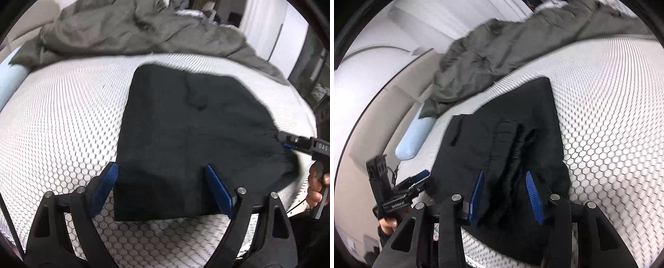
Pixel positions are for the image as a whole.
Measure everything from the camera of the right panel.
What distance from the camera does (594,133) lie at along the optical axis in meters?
0.133

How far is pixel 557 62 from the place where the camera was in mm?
306

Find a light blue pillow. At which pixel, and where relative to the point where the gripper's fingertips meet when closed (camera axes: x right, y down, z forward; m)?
[414,138], offset (-0.631, -0.056, 0.621)

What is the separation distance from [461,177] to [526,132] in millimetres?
136

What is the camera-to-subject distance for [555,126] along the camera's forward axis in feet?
0.539

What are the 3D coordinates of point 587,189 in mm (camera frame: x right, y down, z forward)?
(88, 50, 105)

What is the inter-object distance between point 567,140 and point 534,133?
4.8 cm

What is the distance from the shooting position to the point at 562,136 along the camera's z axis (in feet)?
0.537

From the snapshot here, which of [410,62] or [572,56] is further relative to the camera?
[410,62]

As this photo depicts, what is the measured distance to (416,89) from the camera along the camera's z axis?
47.25 inches

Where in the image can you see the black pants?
(505, 132)

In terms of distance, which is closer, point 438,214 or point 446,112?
point 438,214

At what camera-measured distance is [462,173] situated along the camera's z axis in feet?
0.702

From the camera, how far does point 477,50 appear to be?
57.2 centimetres

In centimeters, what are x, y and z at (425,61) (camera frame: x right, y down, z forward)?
(-111.5, -114.5, 131.3)

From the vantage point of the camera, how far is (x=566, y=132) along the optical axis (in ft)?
0.533

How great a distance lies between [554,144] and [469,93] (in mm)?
556

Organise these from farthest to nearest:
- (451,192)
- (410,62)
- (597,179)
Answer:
(410,62)
(451,192)
(597,179)

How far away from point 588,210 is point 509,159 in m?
0.119
